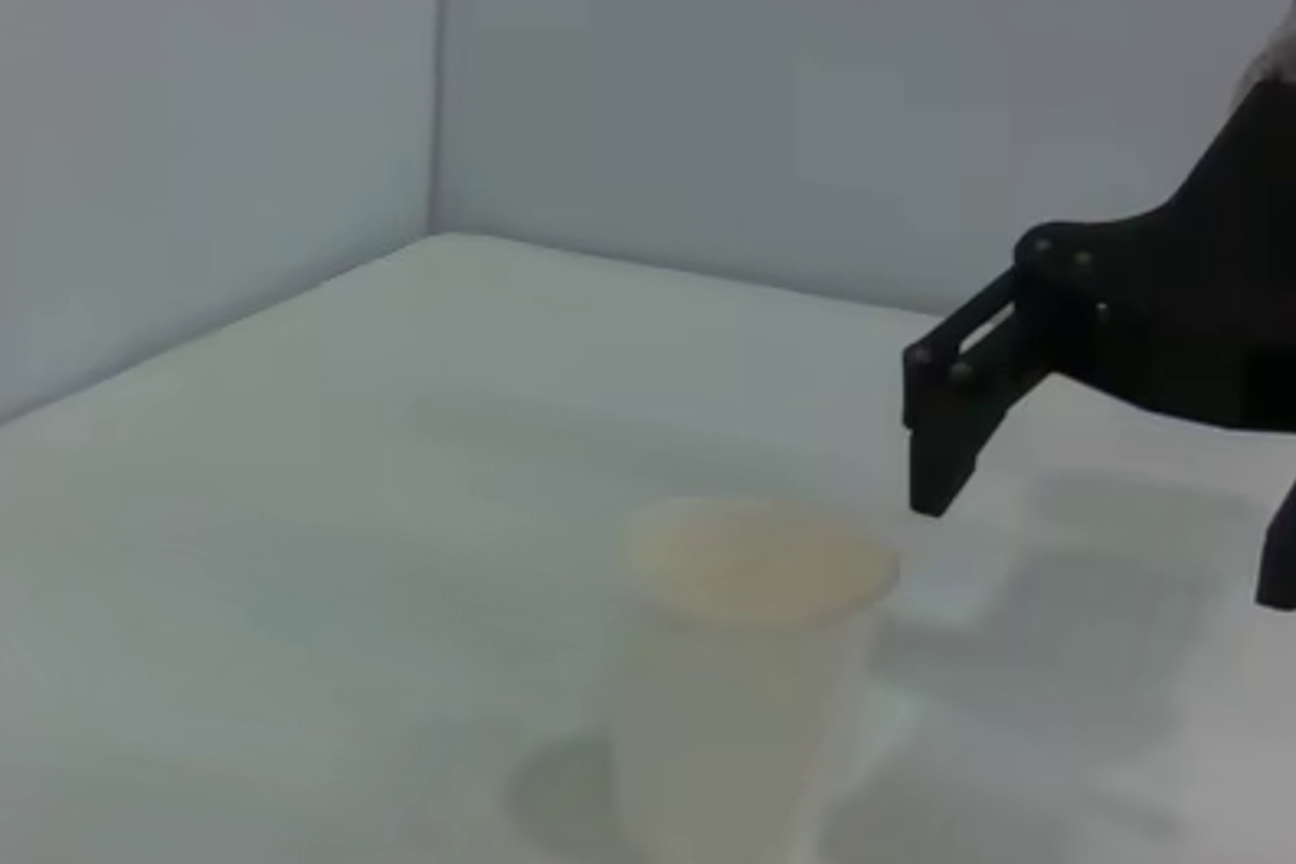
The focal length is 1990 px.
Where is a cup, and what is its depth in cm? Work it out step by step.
Pixel: (757, 594)
Edges: (617, 681), (852, 703)
Size in the image = √((852 - 617)² + (703 - 681)²) = 236 px
True size ≈ 5.6 cm
Depth = focal length × true size / size in the image = 1990 × 5.6 / 236 = 47.2 cm
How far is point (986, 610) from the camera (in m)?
0.646
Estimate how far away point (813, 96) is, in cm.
92.2
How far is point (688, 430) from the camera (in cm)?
78.3
